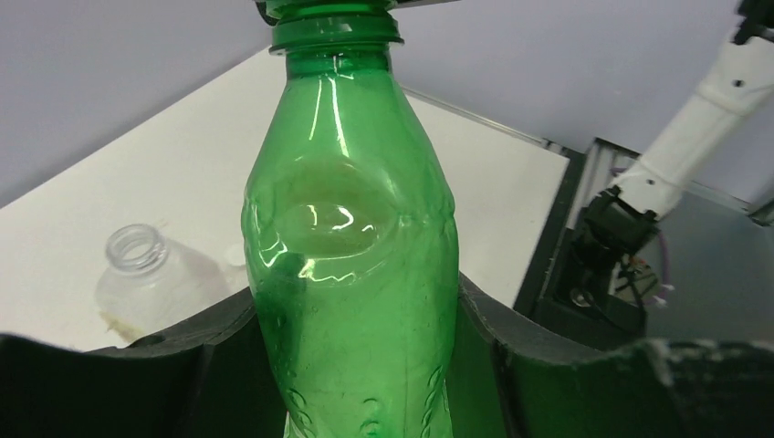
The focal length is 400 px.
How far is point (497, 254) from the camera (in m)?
0.591
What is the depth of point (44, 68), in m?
0.540
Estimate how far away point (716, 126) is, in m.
0.393
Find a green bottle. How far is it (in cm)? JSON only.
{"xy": [350, 230], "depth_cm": 8.5}
